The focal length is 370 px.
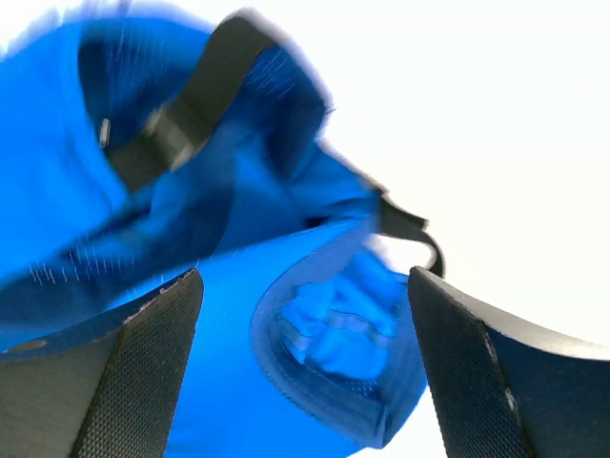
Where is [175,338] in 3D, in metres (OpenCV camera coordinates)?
(-0.043, 0.034, 0.120)

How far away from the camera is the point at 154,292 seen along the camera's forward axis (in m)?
0.116

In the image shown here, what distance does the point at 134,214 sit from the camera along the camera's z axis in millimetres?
219

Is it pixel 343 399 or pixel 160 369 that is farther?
pixel 343 399

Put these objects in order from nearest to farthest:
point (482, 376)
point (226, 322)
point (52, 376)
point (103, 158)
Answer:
point (52, 376) < point (482, 376) < point (103, 158) < point (226, 322)

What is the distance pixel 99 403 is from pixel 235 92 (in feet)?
0.389

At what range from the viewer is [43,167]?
5.32 inches

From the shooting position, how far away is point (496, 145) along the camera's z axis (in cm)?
25.0

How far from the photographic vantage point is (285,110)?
0.188 meters

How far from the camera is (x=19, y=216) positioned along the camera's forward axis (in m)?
0.137

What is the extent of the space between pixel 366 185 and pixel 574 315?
0.708ft

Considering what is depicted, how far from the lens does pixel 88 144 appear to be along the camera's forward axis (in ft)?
0.454

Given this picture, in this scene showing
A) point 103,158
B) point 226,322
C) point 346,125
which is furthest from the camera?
point 346,125

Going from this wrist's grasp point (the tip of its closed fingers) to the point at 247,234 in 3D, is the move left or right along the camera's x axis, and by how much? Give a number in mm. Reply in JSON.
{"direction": "left", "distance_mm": 30}

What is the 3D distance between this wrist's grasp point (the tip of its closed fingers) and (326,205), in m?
0.054

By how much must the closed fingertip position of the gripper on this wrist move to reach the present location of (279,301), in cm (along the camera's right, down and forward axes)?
(-1.6, 2.6, 8.3)

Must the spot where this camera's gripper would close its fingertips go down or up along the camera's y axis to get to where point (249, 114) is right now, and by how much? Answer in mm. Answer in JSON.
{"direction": "up", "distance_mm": 72}

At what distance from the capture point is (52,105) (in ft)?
0.437

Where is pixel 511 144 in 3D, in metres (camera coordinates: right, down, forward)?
(0.137, -0.059, 0.250)

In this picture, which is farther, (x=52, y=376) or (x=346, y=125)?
(x=346, y=125)

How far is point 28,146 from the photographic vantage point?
13.3cm

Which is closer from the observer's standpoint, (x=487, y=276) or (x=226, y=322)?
(x=226, y=322)

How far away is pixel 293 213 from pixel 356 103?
9.2 cm

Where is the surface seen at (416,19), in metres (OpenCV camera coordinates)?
(0.067, -0.131, 0.228)

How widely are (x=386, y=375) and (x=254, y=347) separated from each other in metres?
0.107

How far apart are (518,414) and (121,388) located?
0.086 metres

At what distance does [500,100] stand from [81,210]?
0.249 metres
